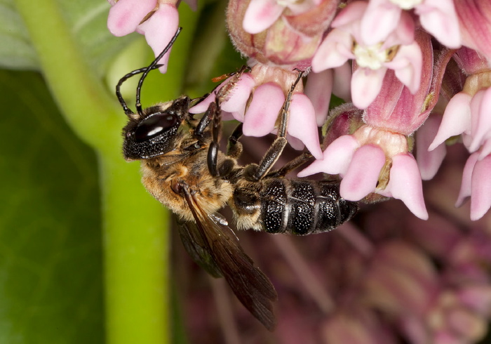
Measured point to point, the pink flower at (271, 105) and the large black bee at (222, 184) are 1.6 centimeters apart.
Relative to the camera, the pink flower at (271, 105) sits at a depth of 9.1 centimeters.
